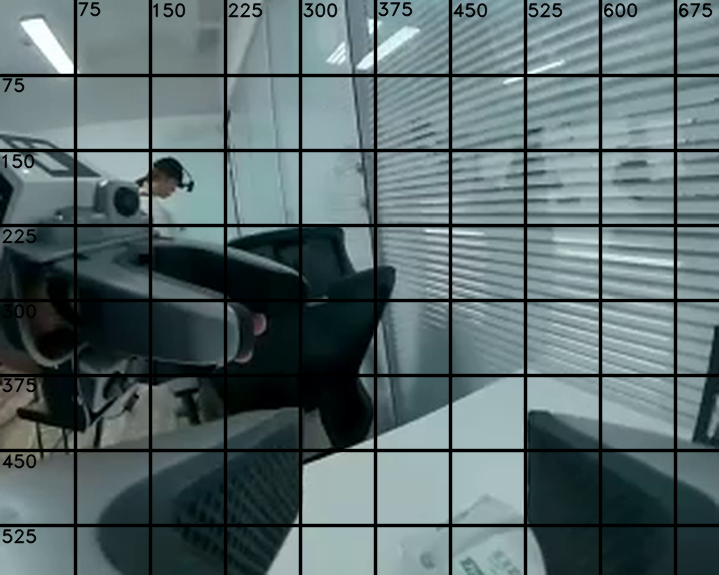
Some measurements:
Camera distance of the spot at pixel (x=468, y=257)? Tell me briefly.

Approximately 0.772 meters.

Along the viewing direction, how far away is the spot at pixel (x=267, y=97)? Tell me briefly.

It's roughly 2.153 meters from the lens.

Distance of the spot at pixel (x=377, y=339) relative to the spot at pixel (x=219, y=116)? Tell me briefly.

Somewhere around 4.695 meters.

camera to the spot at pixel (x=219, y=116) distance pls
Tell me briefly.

I'd say 4.653 meters.

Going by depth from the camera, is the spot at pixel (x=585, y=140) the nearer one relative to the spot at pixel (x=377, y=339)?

Yep

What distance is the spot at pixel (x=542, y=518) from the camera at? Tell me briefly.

Estimated at 0.085 meters.

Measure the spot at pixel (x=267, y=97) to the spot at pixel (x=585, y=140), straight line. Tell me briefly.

About 2.201 meters, straight-line.

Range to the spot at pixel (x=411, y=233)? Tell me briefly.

It's roughly 0.971 meters from the lens.

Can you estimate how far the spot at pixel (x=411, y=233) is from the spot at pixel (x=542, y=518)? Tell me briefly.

About 0.916 meters apart.

